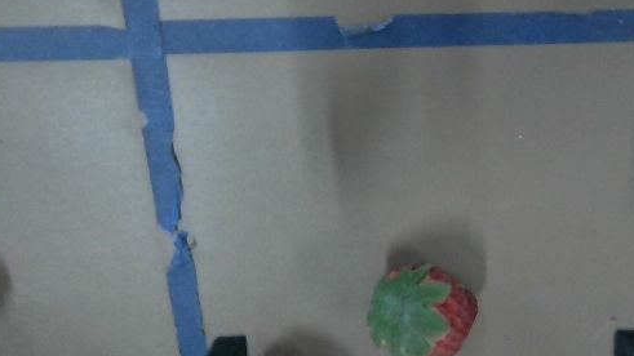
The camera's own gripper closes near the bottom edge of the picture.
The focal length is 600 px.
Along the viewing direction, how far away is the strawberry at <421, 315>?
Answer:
7.0 inches
